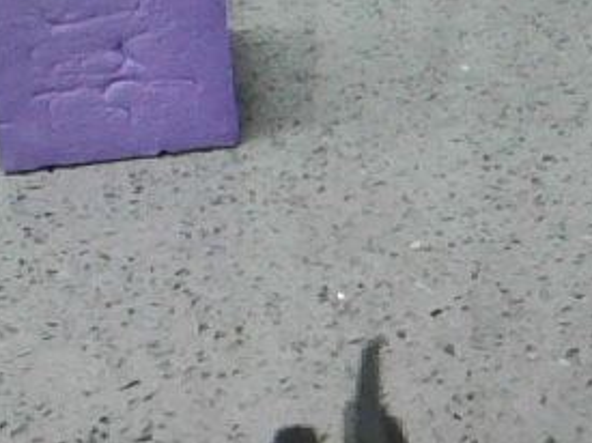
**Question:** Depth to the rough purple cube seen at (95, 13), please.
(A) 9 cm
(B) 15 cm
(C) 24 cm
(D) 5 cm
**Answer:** (C) 24 cm

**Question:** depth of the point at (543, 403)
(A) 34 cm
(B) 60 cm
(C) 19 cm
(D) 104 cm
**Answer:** (C) 19 cm

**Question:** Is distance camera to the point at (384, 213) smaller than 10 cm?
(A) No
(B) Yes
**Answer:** (A) No

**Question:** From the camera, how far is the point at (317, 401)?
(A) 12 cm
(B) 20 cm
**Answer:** (B) 20 cm

